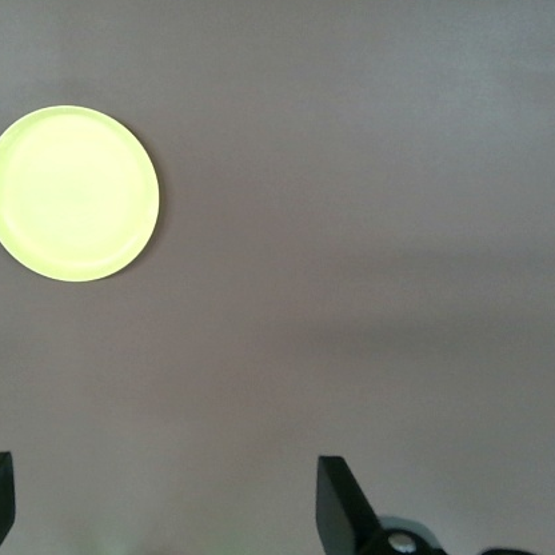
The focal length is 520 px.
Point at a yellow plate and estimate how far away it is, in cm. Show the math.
Location: (70, 184)
Edge pixels: (70, 106), (70, 280)
Span in the image = 280 - 106 = 174 px
Real span ≈ 18.6 cm
Distance from the camera = focal length × real span / span in the image = 520 × 18.6 / 174 = 55.6 cm
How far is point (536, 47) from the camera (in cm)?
53.0
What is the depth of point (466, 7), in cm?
52.0
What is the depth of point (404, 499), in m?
0.673
